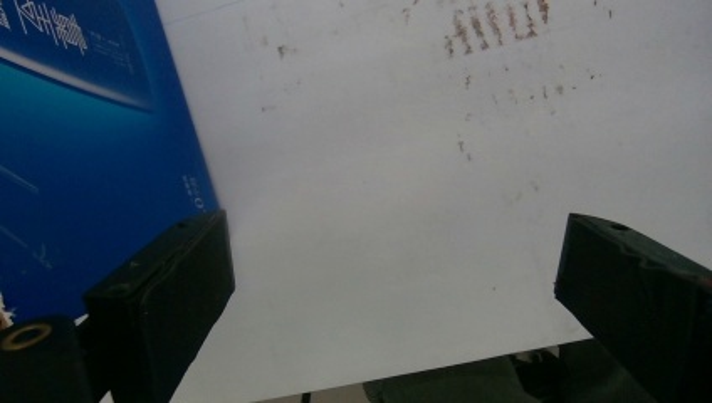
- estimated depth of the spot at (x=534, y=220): 26.2 cm.
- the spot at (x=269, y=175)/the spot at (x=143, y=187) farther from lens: The spot at (x=269, y=175).
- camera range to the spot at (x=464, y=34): 25.0 cm.
